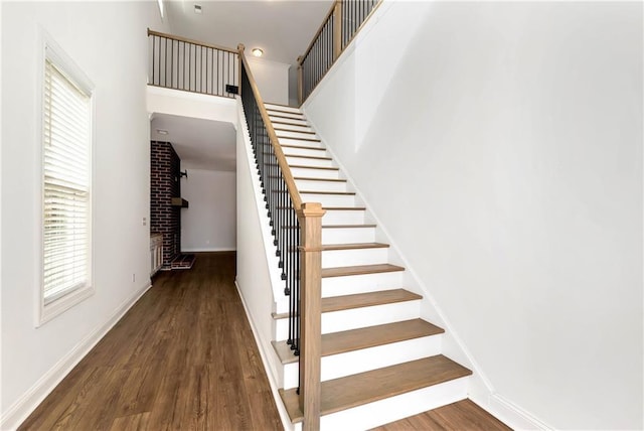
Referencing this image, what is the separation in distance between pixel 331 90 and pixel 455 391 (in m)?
3.70

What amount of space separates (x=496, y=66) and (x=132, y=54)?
3.84 meters

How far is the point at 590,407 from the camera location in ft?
4.12

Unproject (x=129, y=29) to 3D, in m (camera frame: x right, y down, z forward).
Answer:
(-2.21, -2.13, 3.23)

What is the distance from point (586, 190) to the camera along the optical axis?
4.13 ft

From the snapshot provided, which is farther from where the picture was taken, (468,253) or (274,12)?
(274,12)

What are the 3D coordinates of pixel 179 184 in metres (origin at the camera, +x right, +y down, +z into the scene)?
(-3.52, -0.76, 6.95)

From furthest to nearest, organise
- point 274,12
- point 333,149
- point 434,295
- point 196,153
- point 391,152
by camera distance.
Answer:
1. point 196,153
2. point 274,12
3. point 333,149
4. point 391,152
5. point 434,295

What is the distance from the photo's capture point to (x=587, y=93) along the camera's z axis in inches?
49.8

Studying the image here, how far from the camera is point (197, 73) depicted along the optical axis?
6332 mm

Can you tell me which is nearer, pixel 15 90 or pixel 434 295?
pixel 15 90

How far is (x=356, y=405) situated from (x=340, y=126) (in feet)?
10.2

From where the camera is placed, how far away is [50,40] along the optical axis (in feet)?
5.88

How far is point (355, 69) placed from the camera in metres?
3.35

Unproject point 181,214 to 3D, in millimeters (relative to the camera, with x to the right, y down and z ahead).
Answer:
(-4167, -15, 8359)

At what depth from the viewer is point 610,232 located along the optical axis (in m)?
1.18

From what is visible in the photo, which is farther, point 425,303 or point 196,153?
point 196,153

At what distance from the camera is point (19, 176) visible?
1517 millimetres

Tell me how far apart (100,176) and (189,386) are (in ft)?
6.49

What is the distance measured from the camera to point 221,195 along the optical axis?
29.2 ft

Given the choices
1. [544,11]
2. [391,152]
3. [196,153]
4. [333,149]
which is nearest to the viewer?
[544,11]

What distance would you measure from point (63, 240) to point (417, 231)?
265 centimetres

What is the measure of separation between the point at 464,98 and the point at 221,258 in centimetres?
661
